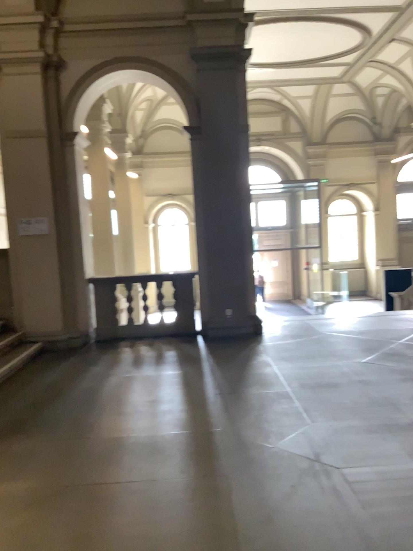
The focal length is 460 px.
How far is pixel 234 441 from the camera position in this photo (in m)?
3.46

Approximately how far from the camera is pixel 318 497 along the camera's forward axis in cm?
268

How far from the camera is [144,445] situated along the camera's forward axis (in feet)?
11.4

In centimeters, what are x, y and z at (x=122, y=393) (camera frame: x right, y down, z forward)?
(-83, 125, 463)

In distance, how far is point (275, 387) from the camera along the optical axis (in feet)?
15.0

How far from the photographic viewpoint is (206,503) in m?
2.69

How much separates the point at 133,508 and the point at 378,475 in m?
1.52

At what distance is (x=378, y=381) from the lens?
4.54m

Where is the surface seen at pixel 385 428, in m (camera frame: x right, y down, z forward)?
(1.37, 1.21, 3.53)

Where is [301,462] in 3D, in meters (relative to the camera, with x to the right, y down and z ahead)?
(0.64, 1.29, 3.08)

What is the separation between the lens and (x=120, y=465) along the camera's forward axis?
3.19 m

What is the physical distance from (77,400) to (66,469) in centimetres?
137

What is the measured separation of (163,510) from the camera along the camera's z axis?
2.64 metres

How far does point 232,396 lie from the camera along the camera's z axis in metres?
4.41
